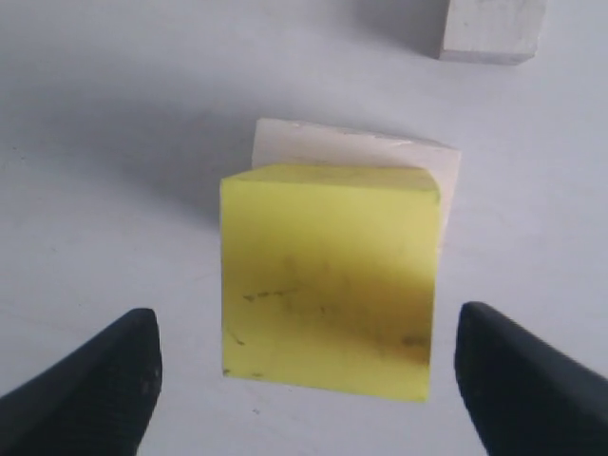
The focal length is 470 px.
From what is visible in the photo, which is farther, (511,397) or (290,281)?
(290,281)

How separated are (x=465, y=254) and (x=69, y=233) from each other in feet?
0.822

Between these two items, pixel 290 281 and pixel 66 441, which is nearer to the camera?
pixel 66 441

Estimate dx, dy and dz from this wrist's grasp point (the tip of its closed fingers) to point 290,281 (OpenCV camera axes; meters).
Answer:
(-0.005, -0.014, 0.012)

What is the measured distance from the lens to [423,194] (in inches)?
4.81

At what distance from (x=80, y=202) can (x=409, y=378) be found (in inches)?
10.06

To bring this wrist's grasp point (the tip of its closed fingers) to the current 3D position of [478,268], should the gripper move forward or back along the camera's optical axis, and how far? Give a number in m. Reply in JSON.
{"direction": "forward", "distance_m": 0.137}

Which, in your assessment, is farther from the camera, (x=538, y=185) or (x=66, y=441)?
(x=538, y=185)

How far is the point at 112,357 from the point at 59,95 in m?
0.258

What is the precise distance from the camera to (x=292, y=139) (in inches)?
7.47

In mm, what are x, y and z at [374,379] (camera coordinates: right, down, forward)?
(20, 47, 132)

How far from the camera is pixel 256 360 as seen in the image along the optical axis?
137mm

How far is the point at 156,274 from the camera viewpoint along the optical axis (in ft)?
0.998

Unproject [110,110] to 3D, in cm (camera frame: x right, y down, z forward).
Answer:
(-11.9, -6.2, 29.3)

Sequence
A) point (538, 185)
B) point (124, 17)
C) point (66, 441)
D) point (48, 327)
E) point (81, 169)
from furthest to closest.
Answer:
point (48, 327), point (81, 169), point (124, 17), point (538, 185), point (66, 441)

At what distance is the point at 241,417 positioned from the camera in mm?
306

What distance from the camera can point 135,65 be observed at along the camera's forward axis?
0.285 meters

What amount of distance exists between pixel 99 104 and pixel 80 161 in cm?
3.9

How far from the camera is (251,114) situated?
0.273 meters

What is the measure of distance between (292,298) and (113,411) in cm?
5.4

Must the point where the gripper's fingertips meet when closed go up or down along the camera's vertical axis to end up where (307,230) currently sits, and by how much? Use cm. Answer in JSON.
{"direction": "up", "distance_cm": 2.8}

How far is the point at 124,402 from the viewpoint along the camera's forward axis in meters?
0.099

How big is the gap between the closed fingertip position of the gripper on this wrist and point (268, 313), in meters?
0.019

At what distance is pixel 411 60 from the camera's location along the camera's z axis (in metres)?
0.249

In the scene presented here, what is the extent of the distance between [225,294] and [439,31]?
18.3 cm

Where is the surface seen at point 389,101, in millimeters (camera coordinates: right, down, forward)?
(47, -59, 254)

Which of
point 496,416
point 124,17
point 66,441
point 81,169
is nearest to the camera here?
point 66,441
